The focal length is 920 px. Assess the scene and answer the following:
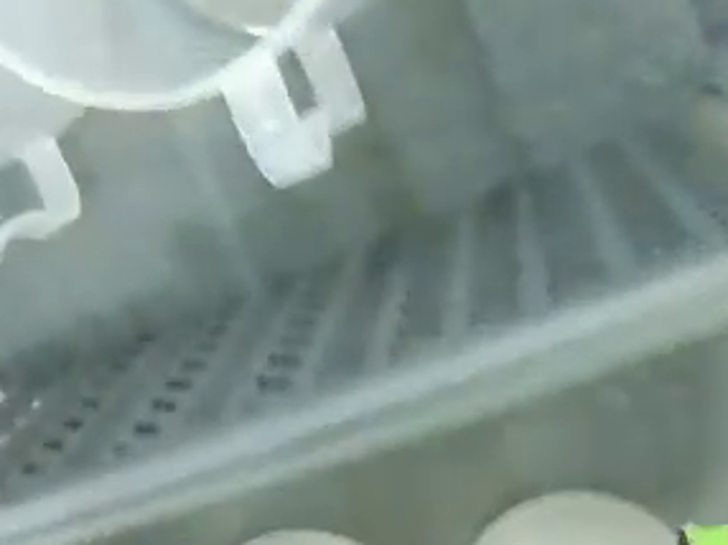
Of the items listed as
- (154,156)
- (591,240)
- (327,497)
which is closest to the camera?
(591,240)

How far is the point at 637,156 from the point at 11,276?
21.7cm

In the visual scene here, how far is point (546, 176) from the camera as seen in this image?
27.7 cm

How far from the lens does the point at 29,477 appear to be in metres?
0.214

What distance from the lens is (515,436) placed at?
0.309 meters

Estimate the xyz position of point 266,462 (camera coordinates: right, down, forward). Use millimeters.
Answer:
(-20, 39, 185)

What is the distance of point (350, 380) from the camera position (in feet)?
0.608

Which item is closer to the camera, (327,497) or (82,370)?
(82,370)

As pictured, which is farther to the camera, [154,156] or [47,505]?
[154,156]

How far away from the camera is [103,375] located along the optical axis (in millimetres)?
284

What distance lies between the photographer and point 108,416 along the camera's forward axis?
0.236 meters

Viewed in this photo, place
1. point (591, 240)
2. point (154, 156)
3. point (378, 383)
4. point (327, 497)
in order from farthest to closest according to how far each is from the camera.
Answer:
point (327, 497) → point (154, 156) → point (591, 240) → point (378, 383)

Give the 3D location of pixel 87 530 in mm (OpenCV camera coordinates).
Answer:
(-62, 58, 197)

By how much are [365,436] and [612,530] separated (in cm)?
14.6

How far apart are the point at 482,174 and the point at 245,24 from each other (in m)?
0.088

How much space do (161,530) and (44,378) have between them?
0.075 metres

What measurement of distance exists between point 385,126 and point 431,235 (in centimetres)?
3.8

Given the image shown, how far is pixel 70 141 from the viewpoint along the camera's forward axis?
0.297 m

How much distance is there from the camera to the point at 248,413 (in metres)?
0.191

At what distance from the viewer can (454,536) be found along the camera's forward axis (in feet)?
1.059

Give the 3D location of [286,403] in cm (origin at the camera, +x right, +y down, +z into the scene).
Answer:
(-1.6, 2.7, 18.9)

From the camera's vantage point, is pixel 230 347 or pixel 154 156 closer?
pixel 230 347

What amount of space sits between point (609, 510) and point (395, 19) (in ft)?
0.577
